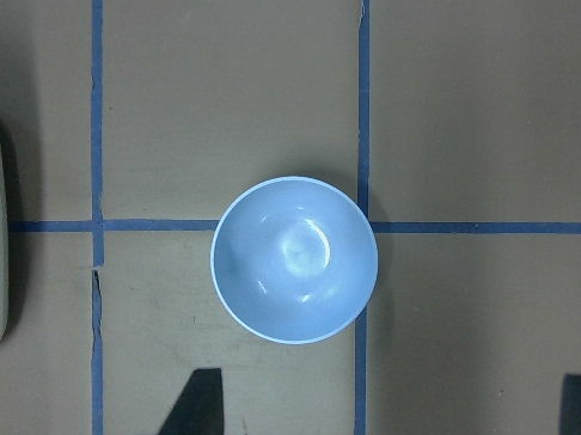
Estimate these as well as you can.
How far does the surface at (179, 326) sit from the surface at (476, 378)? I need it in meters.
About 0.275 meters
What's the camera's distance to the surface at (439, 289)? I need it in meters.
About 0.495 meters
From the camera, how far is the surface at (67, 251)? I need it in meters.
About 0.529 meters
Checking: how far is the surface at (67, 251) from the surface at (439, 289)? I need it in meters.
About 0.343 meters
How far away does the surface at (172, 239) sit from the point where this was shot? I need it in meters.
About 0.520 meters
